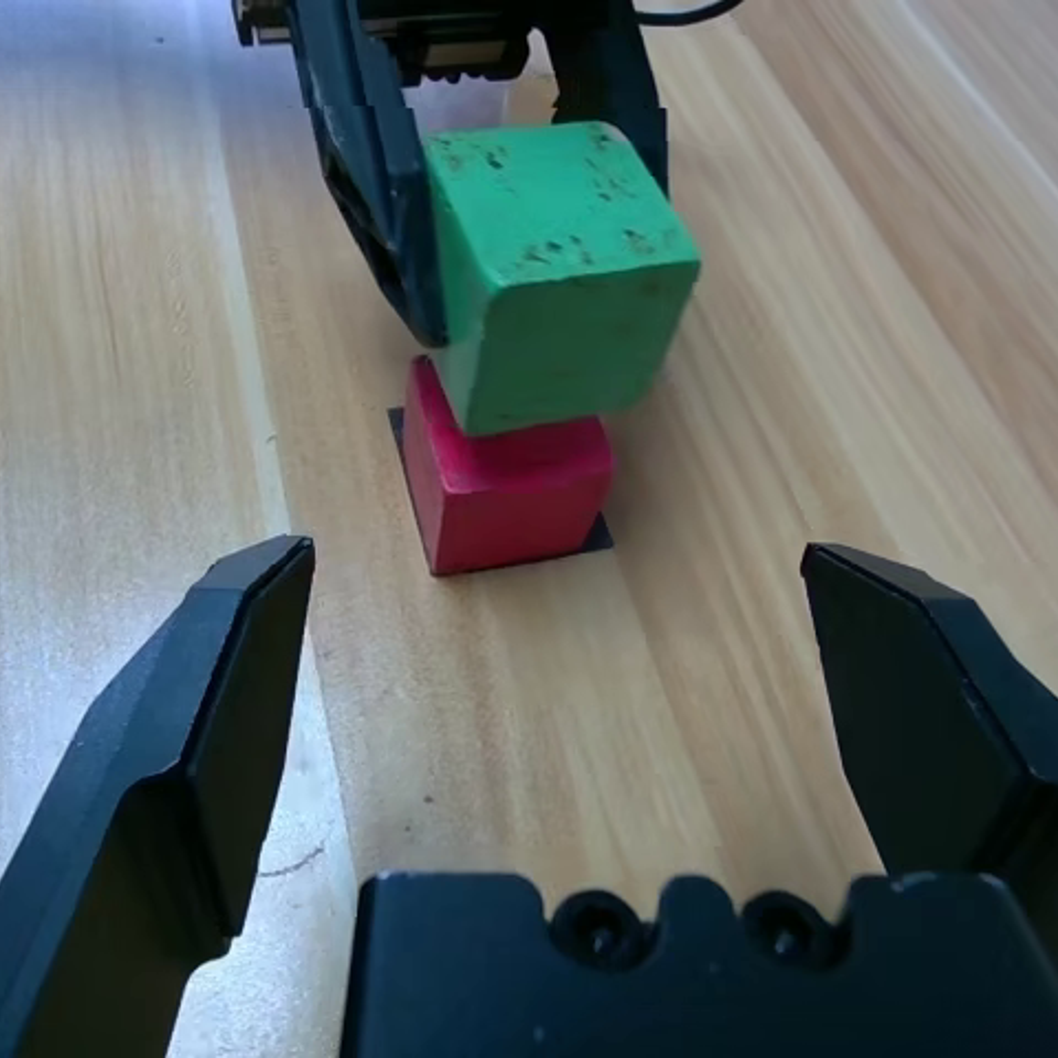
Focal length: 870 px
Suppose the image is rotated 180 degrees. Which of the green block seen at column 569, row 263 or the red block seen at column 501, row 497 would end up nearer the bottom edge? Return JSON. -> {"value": "the green block"}
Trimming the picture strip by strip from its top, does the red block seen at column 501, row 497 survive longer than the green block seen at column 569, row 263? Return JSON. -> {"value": "yes"}
